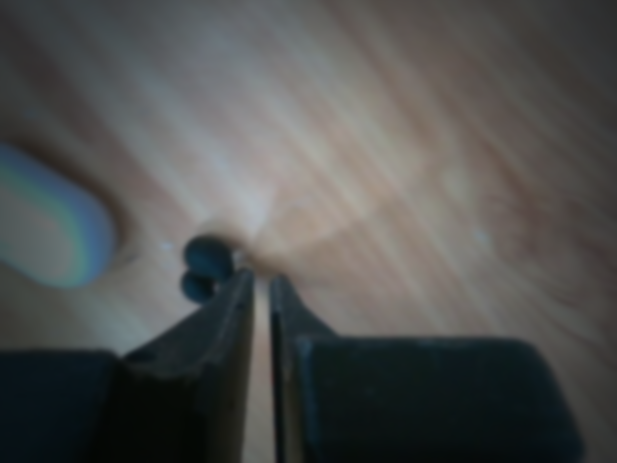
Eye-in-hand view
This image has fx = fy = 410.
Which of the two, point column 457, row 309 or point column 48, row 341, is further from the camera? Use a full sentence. Ranking point column 457, row 309 and point column 48, row 341 by depth, the farther comes out as point column 48, row 341.
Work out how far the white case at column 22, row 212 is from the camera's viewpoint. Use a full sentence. Seen from the camera, the white case at column 22, row 212 lies at a depth of 13.0 centimetres.
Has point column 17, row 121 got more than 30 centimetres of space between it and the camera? no
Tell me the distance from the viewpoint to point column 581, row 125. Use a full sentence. The depth of point column 581, row 125 is 11.9 centimetres.
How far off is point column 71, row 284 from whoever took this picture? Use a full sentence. The camera is separated from point column 71, row 284 by 14.5 centimetres.
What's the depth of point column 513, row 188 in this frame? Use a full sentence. The camera depth at point column 513, row 188 is 12.8 centimetres.
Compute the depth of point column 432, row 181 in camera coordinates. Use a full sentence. The camera is separated from point column 432, row 181 by 13.0 centimetres.
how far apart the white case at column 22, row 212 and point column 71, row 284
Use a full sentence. The segment joining the white case at column 22, row 212 and point column 71, row 284 has a length of 3.1 centimetres.
